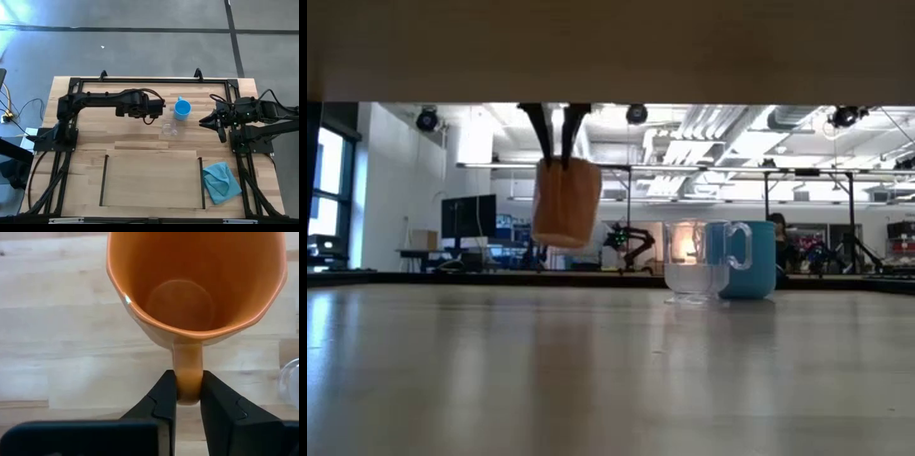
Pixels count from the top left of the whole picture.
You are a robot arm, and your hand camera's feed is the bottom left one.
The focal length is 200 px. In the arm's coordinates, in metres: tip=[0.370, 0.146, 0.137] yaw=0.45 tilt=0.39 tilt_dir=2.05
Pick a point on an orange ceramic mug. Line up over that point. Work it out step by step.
Orange ceramic mug: pixel (196, 288)
Where the gripper would land: (191, 380)
Offset right in the image ~ 0.008 m
Offset up in the image ~ 0.060 m
Image right, in the arm's axes = (cos(yaw), sin(yaw)) = (cos(0.45), sin(0.45)) = (0.900, 0.435)
Image up, in the arm's axes = (-sin(yaw), cos(yaw)) = (-0.435, 0.900)
Move = offset right * image right + offset up * image up = 0.008 * (0.900, 0.435) + 0.060 * (-0.435, 0.900) = (-0.019, 0.057) m
New position = tip + move = (0.370, 0.146) + (-0.019, 0.057) = (0.351, 0.203) m
Distance to move = sqrt((-0.019)**2 + 0.057**2) = 0.060 m
Lined up before the move (within 0.02 m)? 0.060 >= 0.02, so no
